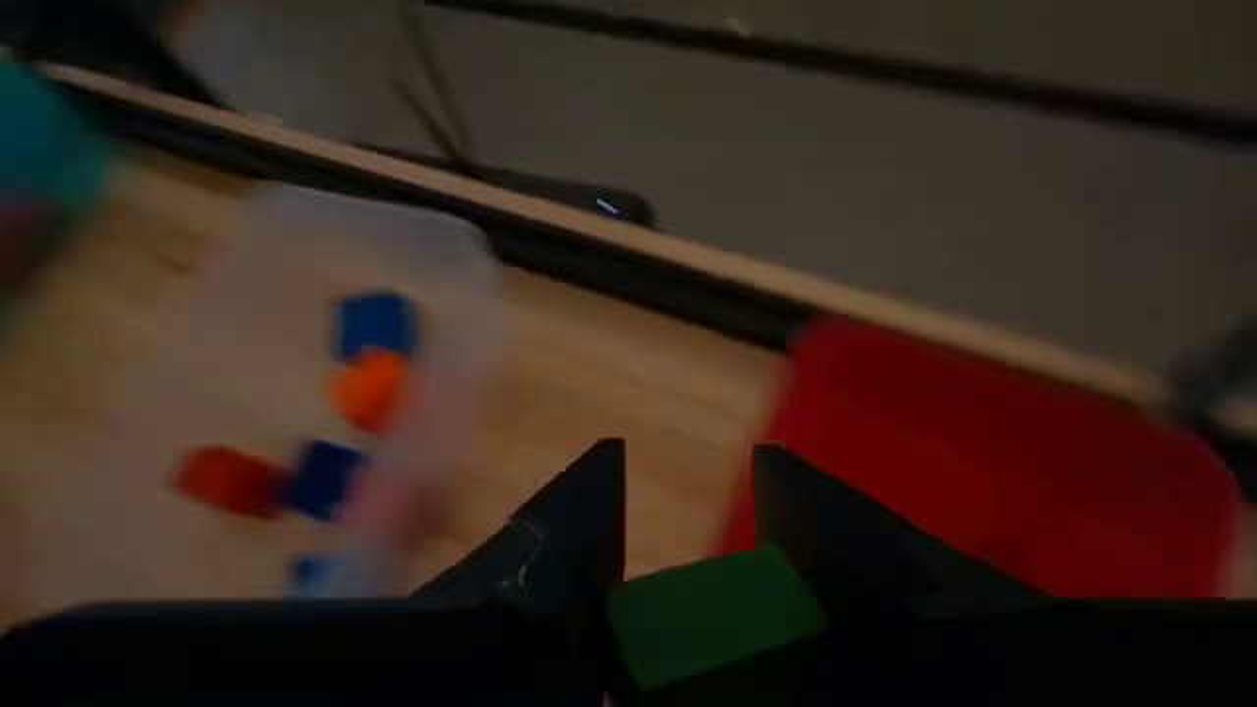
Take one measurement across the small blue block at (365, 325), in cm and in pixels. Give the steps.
True size ~ 3.6 cm
Endpoints: (338, 328), (415, 321)
Apparent size = sqrt((415 - 338)**2 + (328 - 321)**2) = 77 px
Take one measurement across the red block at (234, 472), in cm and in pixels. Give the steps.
True size ~ 2.5 cm
Endpoints: (222, 509), (241, 451)
Apparent size = sqrt((241 - 222)**2 + (509 - 451)**2) = 61 px
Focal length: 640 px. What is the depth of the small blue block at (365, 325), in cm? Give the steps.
Depth = focal length * true size / apparent size = 640 * 3.6 / 77 = 29.9 cm
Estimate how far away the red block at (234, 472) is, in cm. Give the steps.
Depth = focal length * true size / apparent size = 640 * 2.5 / 61 = 26.2 cm
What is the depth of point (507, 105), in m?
1.54
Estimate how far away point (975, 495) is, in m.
0.24
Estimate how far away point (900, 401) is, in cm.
23.2
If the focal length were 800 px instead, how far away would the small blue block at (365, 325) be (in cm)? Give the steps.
Depth = focal length * true size / apparent size = 800 * 3.6 / 77 = 37.4 cm
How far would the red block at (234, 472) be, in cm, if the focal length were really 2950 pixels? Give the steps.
Depth = focal length * true size / apparent size = 2950 * 2.5 / 61 = 120.9 cm
